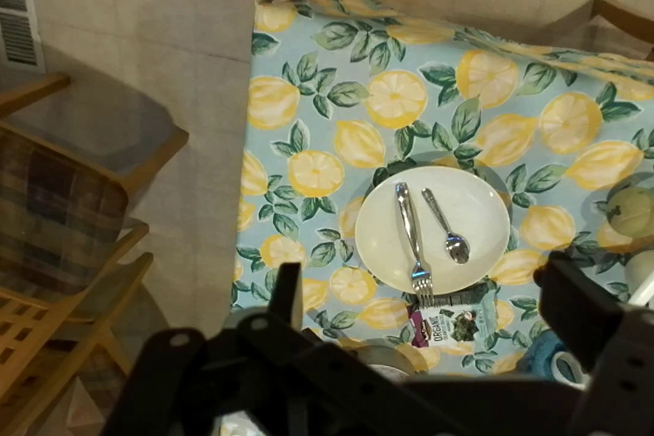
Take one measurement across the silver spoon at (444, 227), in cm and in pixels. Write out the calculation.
Actual size: about 12.4 cm
Edge pixels: (422, 194), (467, 261)
Size in pixels = sqrt((467 - 422)^2 + (261 - 194)^2) = 81 px
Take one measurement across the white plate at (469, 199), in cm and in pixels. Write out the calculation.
Actual size: about 21.8 cm
Edge pixels: (356, 224), (509, 235)
Size in pixels = sqrt((509 - 356)^2 + (235 - 224)^2) = 153 px
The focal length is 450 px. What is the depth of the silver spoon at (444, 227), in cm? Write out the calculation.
Distance from the camera = focal length * actual size / size in pixels = 450 * 12.4 / 81 = 68.9 cm
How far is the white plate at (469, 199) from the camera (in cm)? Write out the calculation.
Distance from the camera = focal length * actual size / size in pixels = 450 * 21.8 / 153 = 64.1 cm
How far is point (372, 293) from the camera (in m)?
0.747
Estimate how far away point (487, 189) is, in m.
0.607
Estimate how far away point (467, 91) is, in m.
0.562
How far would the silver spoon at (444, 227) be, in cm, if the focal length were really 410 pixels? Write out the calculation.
Distance from the camera = focal length * actual size / size in pixels = 410 * 12.4 / 81 = 62.8 cm
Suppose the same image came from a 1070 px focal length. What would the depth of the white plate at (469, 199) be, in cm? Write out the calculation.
Distance from the camera = focal length * actual size / size in pixels = 1070 * 21.8 / 153 = 152.5 cm
